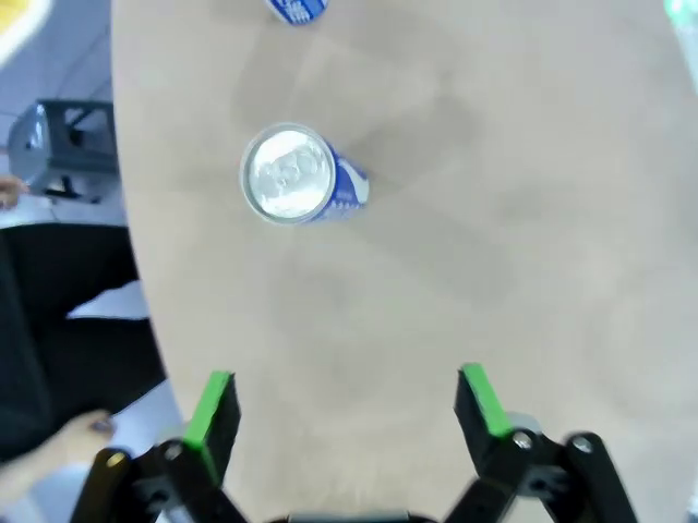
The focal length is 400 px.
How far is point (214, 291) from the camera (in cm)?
36.0
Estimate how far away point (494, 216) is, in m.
0.31
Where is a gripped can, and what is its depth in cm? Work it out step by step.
Location: (297, 180)
Edges: (267, 219), (331, 147)
Size in pixels = sqrt((331 - 267)**2 + (219 - 147)**2) = 96 px
Actual size ~ 5.1 cm
Depth = focal length * actual size / size in pixels = 400 * 5.1 / 96 = 21.2 cm
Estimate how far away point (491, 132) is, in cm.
29.7
